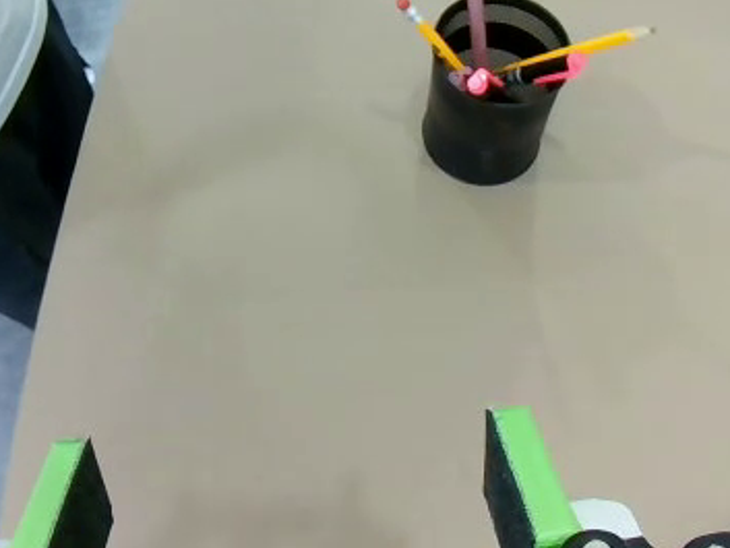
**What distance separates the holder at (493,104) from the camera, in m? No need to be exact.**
0.41 meters

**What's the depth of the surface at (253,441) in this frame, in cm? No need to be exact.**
44 centimeters

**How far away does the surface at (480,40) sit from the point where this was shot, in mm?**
398 millimeters

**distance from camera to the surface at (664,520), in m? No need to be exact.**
0.42 meters

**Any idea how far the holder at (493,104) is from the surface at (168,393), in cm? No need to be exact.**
26 centimeters

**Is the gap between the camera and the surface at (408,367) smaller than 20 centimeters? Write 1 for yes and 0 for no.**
0

